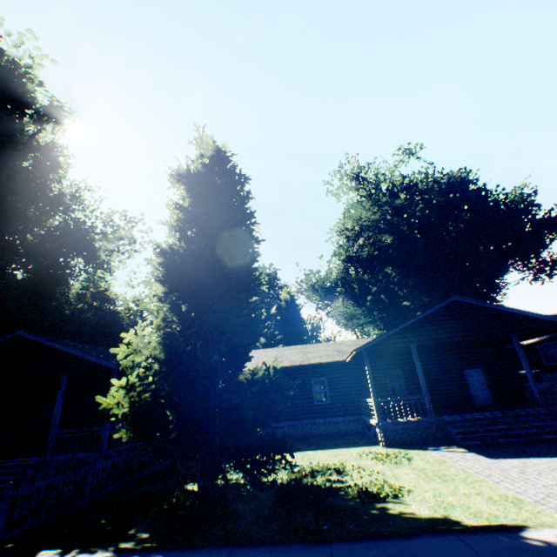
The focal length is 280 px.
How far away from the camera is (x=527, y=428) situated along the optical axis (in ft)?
39.2

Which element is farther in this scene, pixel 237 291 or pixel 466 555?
pixel 237 291

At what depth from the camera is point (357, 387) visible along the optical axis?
18656mm

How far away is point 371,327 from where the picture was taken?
32.6 meters

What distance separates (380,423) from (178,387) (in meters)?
10.4

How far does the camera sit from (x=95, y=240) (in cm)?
3034

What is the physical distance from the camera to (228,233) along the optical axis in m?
9.77

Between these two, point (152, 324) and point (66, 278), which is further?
point (66, 278)

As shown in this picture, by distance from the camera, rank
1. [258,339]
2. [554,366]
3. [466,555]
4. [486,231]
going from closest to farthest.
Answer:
[466,555], [258,339], [554,366], [486,231]

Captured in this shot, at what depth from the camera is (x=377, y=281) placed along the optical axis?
34750 mm

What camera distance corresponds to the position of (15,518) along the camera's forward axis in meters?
6.43

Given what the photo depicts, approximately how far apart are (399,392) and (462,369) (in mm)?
10193

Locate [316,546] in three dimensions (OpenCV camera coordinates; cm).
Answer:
(67, 471, 490)

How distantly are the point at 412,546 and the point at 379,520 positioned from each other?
141cm

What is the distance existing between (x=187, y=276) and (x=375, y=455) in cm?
1041

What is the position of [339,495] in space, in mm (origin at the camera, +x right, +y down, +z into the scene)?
(1658, 5869, 7527)

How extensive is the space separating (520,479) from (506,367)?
1354 cm

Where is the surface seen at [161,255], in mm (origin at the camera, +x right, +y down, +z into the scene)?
(-4118, -811, 9797)

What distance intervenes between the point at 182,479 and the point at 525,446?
13287 millimetres

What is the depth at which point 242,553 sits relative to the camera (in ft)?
16.0

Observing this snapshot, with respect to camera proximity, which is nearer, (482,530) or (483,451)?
(482,530)

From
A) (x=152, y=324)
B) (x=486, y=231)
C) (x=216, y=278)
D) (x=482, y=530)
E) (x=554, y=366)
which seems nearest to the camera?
(x=482, y=530)

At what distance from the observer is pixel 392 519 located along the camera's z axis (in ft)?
19.3
